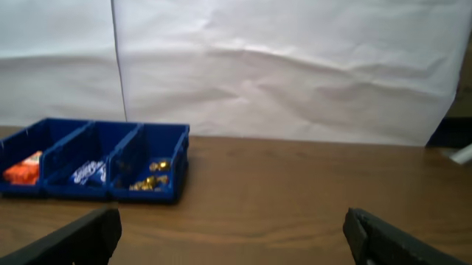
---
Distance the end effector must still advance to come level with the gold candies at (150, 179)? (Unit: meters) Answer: 0.25 meters
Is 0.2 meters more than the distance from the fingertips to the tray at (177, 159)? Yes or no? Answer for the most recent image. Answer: no
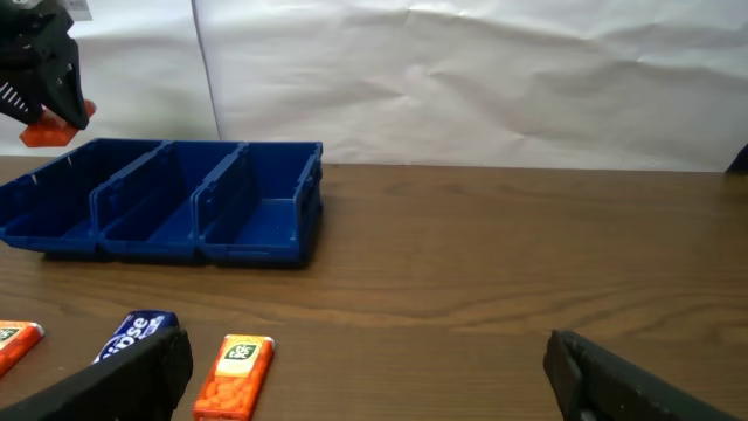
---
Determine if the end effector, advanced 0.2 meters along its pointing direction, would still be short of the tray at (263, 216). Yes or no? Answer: yes
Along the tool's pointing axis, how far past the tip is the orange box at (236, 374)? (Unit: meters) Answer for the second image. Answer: 0.10 meters
